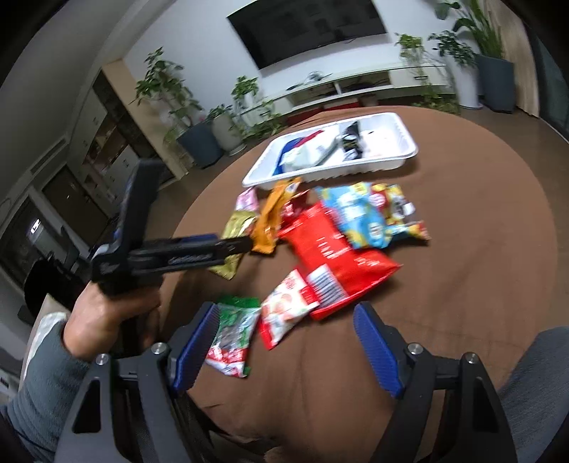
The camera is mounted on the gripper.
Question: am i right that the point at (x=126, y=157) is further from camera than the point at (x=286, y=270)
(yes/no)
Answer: yes

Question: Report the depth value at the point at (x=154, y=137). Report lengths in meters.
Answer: ~2.18 m

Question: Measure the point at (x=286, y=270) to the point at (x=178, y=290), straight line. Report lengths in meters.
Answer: ~0.16 m

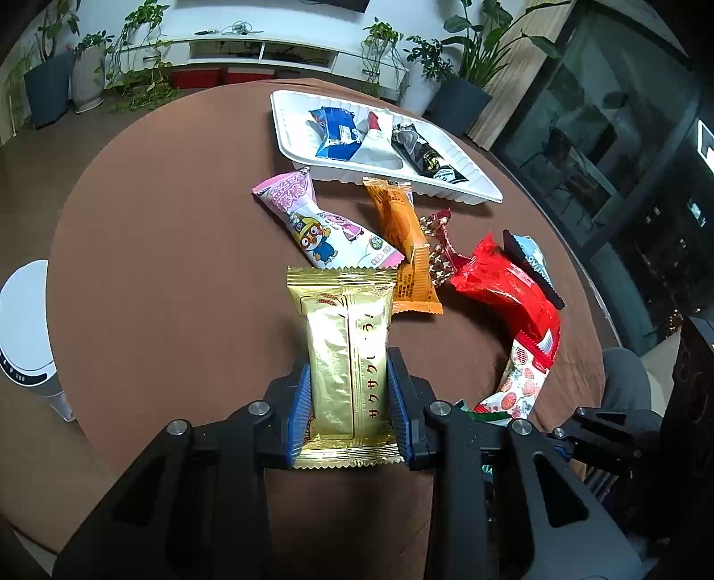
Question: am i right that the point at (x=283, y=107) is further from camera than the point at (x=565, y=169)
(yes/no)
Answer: no

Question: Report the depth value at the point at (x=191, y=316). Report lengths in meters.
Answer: ~0.14 m

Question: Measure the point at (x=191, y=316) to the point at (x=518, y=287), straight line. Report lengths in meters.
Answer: ~0.21 m

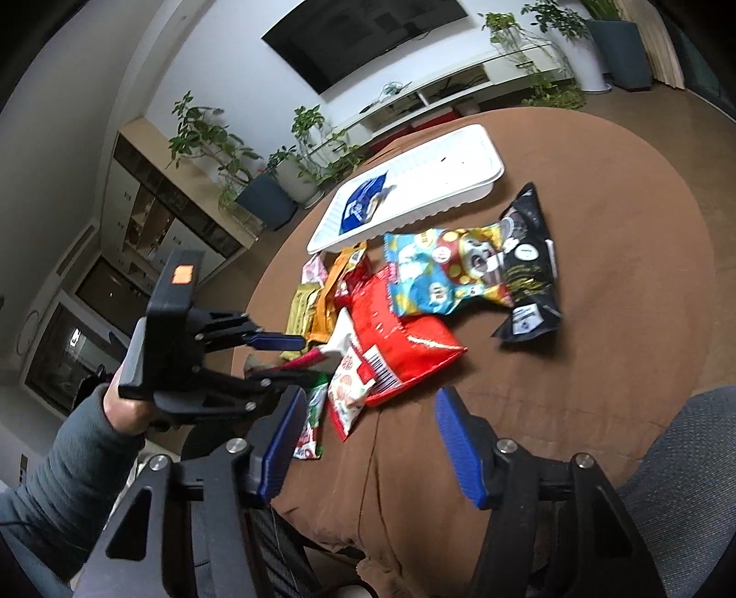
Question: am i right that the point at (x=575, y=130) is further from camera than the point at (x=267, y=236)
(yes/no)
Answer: no

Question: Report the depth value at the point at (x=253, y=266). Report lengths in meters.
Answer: ~2.37 m

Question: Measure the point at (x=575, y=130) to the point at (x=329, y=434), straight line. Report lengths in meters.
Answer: ~0.44 m

